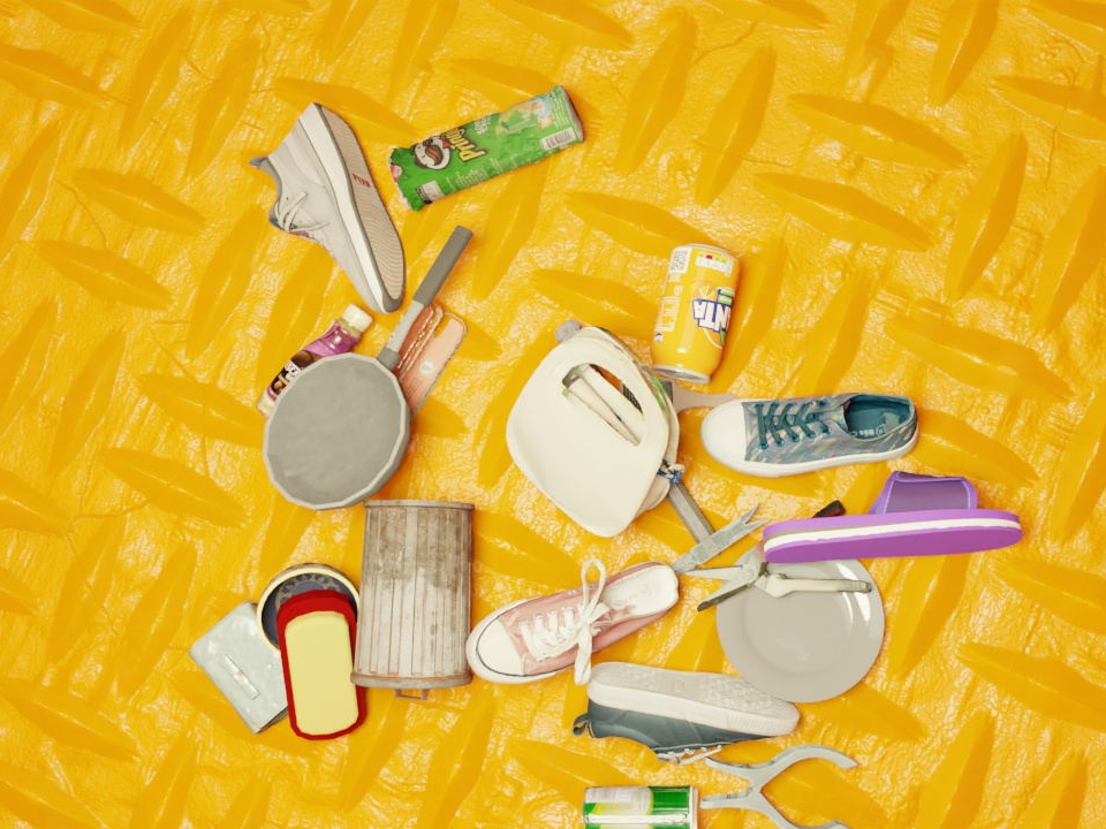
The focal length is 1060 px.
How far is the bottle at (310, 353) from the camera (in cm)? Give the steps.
Opposite edges: (258, 411), (366, 312)
Physical size parallel to the image plane ≈ 17.1 cm
Apparent size = √((366 - 258)² + (411 - 312)²) = 147 px
Distance = focal length · physical size / apparent size = 1060 · 17.1 / 147 = 123.3 cm
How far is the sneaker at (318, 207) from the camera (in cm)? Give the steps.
Opposite edges: (303, 111), (389, 312)
Physical size parallel to the image plane ≈ 25.7 cm
Apparent size = √((389 - 303)² + (312 - 111)²) = 219 px
Distance = focal length · physical size / apparent size = 1060 · 25.7 / 219 = 124.4 cm
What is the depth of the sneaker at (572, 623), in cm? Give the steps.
Opposite edges: (479, 678), (676, 573)
Physical size parallel to the image plane ≈ 23.4 cm
Apparent size = √((676 - 479)² + (678 - 573)²) = 223 px
Distance = focal length · physical size / apparent size = 1060 · 23.4 / 223 = 111.2 cm
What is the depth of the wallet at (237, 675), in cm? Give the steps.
Opposite edges: (213, 625), (286, 714)
Physical size parallel to the image plane ≈ 13.2 cm
Apparent size = √((286 - 213)² + (714 - 625)²) = 115 px
Distance = focal length · physical size / apparent size = 1060 · 13.2 / 115 = 121.7 cm
